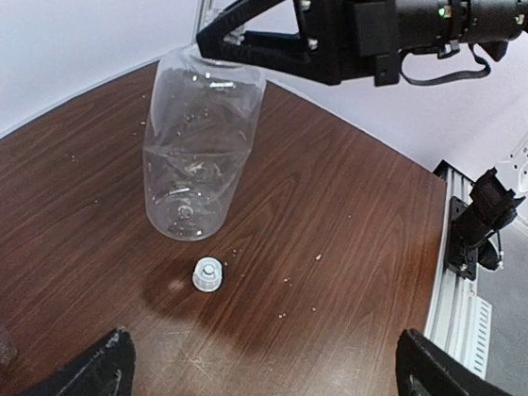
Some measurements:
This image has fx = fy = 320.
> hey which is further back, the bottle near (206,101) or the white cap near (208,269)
the white cap
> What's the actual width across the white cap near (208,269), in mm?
approx. 31mm
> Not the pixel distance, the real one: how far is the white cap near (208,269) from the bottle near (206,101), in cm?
approx. 20.9cm
